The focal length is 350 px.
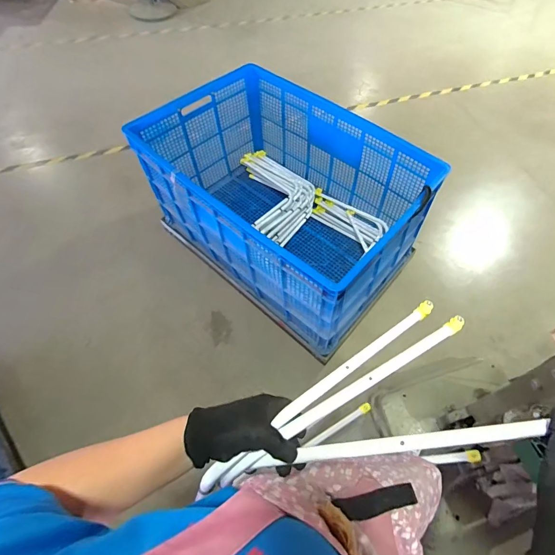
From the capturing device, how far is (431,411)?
1278 millimetres

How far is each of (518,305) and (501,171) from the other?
1285 mm

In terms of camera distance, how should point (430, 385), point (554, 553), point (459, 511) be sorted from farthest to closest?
1. point (430, 385)
2. point (459, 511)
3. point (554, 553)

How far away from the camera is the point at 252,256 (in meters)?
1.250

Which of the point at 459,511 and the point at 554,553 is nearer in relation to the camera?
the point at 554,553

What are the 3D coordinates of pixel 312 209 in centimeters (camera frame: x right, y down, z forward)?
(19.9, -37.9, 184.3)

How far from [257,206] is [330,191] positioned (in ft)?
1.303

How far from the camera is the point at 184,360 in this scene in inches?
65.14

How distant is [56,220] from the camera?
2.402 metres

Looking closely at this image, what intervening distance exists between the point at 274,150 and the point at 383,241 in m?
1.145

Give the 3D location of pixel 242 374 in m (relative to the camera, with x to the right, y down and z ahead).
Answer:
(-0.140, 0.417, 1.670)

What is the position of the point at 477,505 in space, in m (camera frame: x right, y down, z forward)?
(0.662, 0.730, 1.173)

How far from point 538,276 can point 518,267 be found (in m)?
0.154

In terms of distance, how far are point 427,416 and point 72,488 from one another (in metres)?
1.191

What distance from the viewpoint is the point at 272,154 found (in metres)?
1.970

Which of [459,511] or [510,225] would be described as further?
[510,225]

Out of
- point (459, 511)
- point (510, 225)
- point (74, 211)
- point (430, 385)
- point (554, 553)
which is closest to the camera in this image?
point (554, 553)

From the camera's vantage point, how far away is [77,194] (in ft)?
7.995

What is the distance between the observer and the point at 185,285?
181.3 cm

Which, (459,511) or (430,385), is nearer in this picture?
(459,511)

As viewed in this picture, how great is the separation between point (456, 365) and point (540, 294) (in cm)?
52.0

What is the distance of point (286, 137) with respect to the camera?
1794mm

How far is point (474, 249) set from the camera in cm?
239.3
